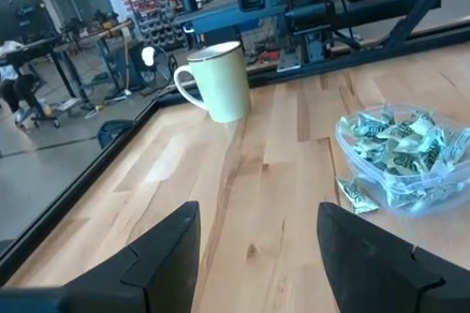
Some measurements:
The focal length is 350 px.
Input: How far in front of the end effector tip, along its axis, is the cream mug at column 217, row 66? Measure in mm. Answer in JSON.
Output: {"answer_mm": 393}
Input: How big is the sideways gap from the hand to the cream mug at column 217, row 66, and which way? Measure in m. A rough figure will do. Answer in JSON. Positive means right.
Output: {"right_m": -0.03}
